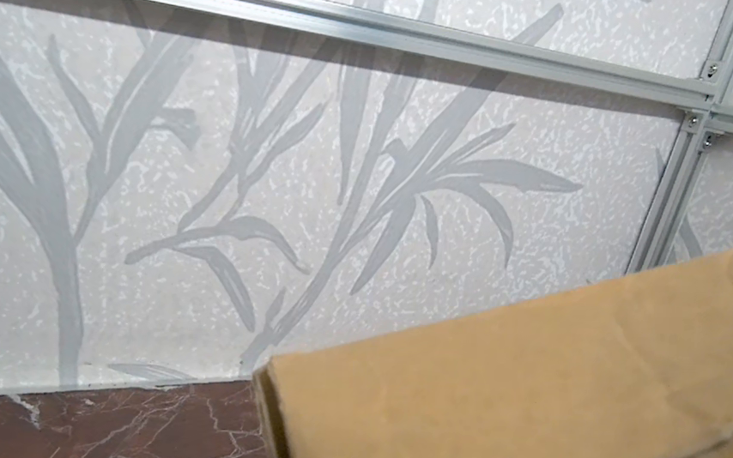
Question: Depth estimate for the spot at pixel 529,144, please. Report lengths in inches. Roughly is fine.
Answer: 31 inches

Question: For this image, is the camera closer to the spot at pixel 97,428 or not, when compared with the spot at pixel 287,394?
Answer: no

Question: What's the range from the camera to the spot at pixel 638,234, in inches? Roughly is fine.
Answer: 37 inches

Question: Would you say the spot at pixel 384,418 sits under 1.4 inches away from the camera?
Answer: no

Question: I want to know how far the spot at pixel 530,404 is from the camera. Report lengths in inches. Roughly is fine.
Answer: 3 inches

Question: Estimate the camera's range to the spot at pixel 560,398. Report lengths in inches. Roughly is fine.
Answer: 3 inches

